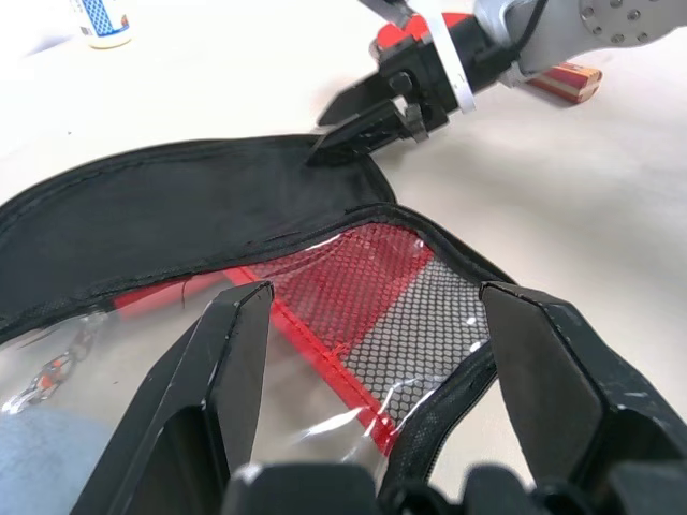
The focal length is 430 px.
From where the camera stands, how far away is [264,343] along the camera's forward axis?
96 mm

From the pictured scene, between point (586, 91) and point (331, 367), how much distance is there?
1.090 feet

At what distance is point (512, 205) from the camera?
0.28 metres

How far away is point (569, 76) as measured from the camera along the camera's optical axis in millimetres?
356

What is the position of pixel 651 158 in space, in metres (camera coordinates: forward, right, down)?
(0.300, 0.221, -0.073)

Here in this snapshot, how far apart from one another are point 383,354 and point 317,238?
0.08m

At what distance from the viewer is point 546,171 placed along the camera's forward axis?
0.982ft

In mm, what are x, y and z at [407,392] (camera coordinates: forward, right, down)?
(178, 27, 56)

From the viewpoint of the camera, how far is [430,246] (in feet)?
0.80

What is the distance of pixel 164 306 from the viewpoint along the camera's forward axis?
0.23m

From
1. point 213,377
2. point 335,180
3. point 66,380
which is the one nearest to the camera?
point 213,377

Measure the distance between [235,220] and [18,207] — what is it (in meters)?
0.13

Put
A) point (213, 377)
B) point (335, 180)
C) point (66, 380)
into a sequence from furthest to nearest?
point (335, 180) > point (66, 380) > point (213, 377)

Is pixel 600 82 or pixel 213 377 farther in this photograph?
pixel 600 82

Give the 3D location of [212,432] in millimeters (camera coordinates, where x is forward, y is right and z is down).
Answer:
(62, -19, 26)

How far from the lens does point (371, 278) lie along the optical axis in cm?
22.7

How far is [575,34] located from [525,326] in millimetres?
237

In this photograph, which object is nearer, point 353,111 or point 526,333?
point 526,333

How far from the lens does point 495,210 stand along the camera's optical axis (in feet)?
0.90

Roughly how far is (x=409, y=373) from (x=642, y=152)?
0.851 feet

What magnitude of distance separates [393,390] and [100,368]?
146mm

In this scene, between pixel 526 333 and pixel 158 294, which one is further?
pixel 158 294

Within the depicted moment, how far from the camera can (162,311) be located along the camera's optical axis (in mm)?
225
